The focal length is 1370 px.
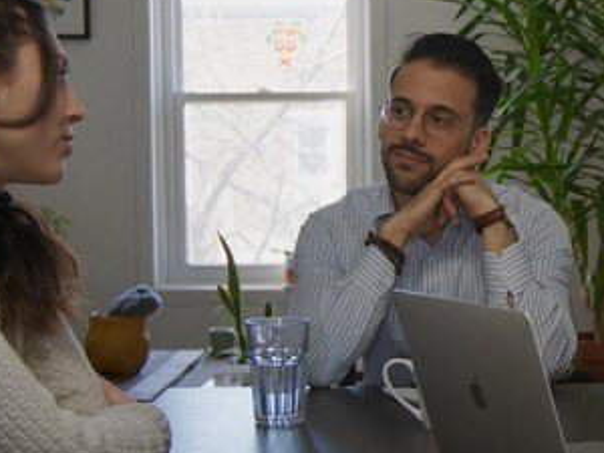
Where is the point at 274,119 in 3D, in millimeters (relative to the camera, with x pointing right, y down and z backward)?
(-103, -412, -5342)

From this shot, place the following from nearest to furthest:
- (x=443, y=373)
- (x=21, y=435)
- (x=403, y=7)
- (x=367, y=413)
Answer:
(x=21, y=435)
(x=443, y=373)
(x=367, y=413)
(x=403, y=7)

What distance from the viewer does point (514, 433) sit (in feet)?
4.24

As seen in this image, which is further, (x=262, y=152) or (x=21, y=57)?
(x=262, y=152)

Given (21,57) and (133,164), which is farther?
(133,164)

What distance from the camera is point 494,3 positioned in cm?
428

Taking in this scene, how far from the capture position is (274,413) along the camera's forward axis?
1765 mm

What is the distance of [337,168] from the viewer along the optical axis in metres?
5.33

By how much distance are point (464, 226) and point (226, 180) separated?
308 cm

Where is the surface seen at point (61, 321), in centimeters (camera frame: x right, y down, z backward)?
(-27, 11, -158)

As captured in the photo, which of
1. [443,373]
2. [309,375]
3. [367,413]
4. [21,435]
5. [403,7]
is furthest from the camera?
[403,7]

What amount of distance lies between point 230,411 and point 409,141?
0.67 meters

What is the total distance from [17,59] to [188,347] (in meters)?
3.79

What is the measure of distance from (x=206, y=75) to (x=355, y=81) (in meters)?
0.58

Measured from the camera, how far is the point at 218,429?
68.2 inches

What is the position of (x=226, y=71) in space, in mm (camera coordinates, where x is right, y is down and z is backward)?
(-288, -598, -5353)

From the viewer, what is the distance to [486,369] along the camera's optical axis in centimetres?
134

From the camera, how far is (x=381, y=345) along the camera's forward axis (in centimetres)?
228

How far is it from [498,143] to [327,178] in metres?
0.77

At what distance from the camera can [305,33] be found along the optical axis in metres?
5.33

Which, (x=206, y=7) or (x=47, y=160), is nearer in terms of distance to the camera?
(x=47, y=160)

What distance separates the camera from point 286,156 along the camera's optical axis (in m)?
5.35

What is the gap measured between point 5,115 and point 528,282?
3.30 ft
